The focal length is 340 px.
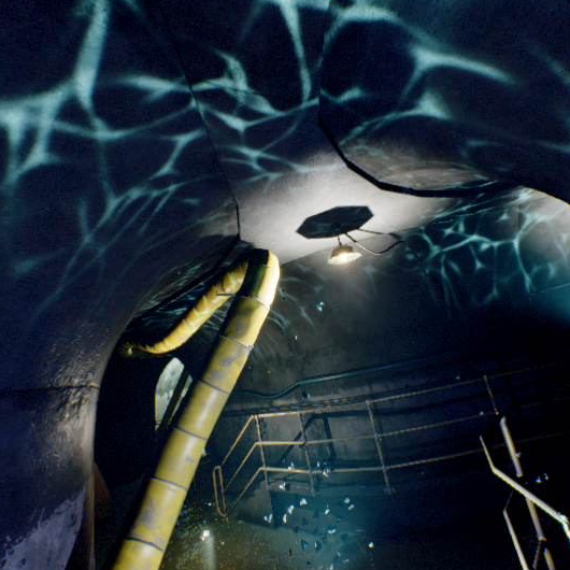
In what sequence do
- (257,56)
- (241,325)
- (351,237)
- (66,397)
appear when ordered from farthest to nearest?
(351,237), (241,325), (66,397), (257,56)

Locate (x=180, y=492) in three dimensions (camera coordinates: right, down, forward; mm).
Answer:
(-940, 1868, 3297)

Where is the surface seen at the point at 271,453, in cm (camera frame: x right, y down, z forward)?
(-31, 421, 895)

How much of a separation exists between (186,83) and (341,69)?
102cm

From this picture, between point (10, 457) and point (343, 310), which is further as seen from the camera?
point (343, 310)

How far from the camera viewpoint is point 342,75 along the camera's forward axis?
2.27 metres

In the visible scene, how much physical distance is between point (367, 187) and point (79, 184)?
2.77 m

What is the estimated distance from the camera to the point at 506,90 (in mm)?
1947

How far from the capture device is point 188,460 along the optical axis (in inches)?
134

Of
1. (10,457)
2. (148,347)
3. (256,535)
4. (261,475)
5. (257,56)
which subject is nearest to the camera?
(257,56)

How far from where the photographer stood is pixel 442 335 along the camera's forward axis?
6.72 m

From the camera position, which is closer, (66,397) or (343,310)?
(66,397)

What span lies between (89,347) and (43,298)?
0.93 metres

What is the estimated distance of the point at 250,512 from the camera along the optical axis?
23.8 ft

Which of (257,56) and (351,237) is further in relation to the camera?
(351,237)

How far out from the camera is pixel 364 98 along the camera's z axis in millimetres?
2448

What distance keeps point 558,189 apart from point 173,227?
3383mm

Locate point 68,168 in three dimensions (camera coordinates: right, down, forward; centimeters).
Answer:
(-137, -75, 224)

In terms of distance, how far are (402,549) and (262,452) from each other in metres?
2.84

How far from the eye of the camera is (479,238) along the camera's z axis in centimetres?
609

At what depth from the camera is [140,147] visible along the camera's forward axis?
98.3 inches

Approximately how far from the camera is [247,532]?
23.6ft

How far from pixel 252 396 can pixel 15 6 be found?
9.08 meters
